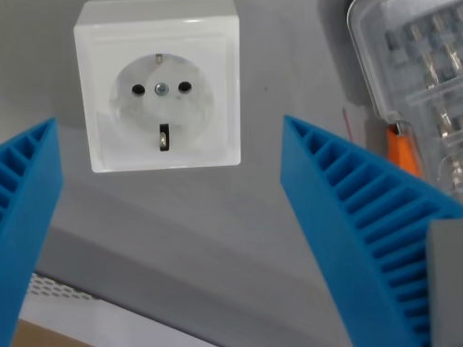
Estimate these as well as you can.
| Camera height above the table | 24.9cm |
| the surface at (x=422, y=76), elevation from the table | 1.6cm |
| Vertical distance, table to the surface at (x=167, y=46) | 4.7cm |
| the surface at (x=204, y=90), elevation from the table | 4.3cm |
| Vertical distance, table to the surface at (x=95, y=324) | 2.3cm |
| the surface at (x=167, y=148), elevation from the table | 4.9cm |
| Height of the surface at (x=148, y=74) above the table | 3.3cm |
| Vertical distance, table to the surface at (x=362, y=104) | 0.0cm |
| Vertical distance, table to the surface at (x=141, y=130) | 4.1cm |
